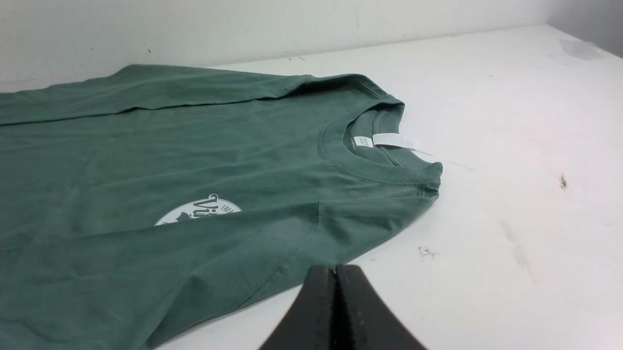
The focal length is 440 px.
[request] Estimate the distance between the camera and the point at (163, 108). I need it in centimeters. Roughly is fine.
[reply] 57 cm
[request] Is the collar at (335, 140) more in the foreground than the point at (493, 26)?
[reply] Yes
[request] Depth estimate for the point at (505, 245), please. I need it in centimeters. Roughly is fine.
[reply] 33 cm
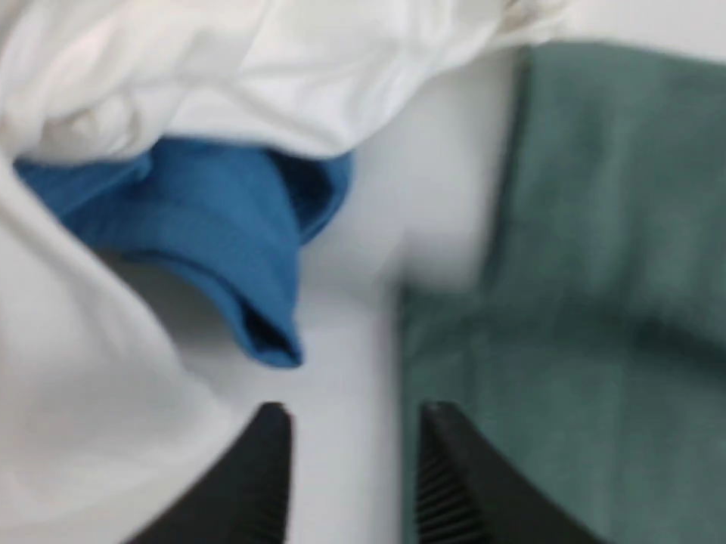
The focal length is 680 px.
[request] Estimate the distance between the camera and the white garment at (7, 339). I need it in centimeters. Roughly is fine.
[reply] 13 cm
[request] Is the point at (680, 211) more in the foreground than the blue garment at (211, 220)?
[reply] No
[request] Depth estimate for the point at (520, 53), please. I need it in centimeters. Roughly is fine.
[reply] 19 cm
